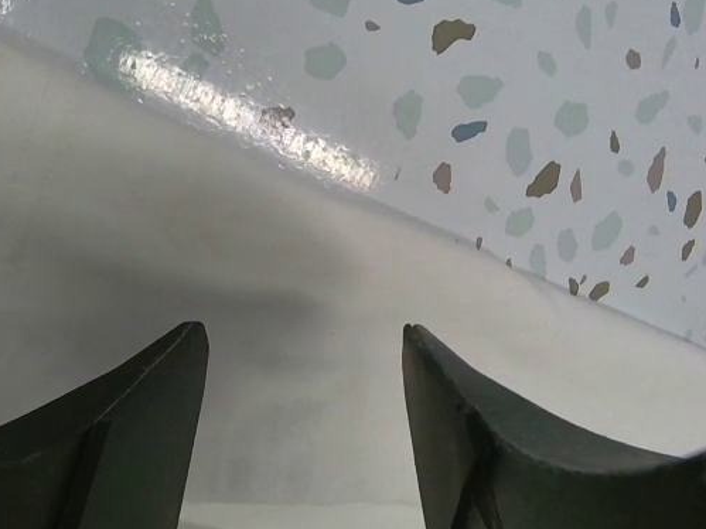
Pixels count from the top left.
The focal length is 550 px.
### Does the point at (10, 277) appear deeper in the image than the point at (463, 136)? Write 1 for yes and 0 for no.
0

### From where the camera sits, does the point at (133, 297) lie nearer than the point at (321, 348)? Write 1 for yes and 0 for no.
1

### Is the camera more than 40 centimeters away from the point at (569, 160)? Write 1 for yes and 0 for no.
0

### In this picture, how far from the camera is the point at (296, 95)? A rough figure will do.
Approximately 16 centimeters.

